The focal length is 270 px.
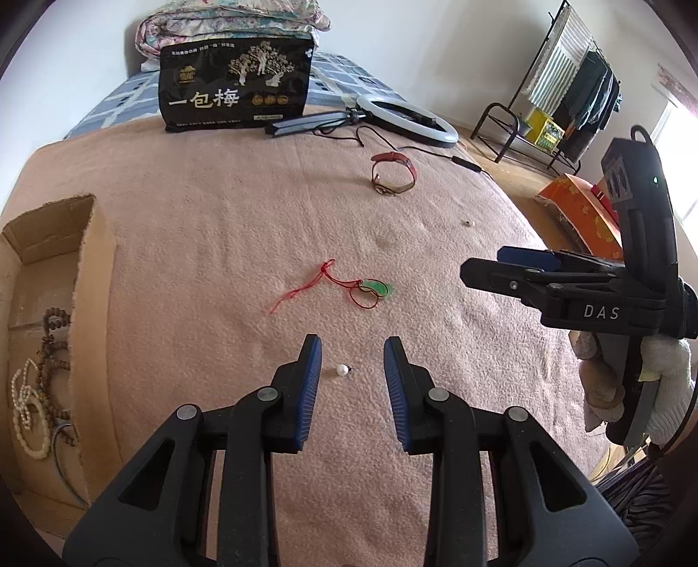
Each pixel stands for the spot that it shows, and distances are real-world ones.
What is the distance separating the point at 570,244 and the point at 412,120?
1.379 m

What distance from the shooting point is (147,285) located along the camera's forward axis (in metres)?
0.181

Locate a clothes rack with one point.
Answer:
[567,87]

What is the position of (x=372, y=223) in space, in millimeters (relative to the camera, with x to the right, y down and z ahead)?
(25, -57, 293)

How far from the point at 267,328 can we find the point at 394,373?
124mm

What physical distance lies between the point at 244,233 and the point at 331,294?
10.2 cm

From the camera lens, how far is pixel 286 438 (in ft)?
0.211

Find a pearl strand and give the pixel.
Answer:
(26, 406)

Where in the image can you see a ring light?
(406, 120)

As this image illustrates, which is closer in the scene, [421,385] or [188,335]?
[421,385]

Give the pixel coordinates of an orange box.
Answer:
(580, 210)

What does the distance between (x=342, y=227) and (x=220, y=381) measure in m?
0.190

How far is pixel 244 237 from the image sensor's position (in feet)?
0.780

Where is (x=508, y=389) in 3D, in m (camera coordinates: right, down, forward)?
(0.156, 0.112, 0.214)

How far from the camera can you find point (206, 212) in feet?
0.797

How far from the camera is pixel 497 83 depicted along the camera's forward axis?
149.0cm

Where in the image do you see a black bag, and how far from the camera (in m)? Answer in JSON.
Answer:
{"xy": [236, 87], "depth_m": 0.301}

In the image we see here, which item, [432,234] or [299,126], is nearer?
[432,234]

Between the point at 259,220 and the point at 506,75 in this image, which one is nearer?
the point at 259,220

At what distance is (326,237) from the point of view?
0.265 metres

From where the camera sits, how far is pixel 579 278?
0.354ft

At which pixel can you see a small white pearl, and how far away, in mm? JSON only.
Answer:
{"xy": [341, 370], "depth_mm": 188}

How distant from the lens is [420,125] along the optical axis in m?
0.464
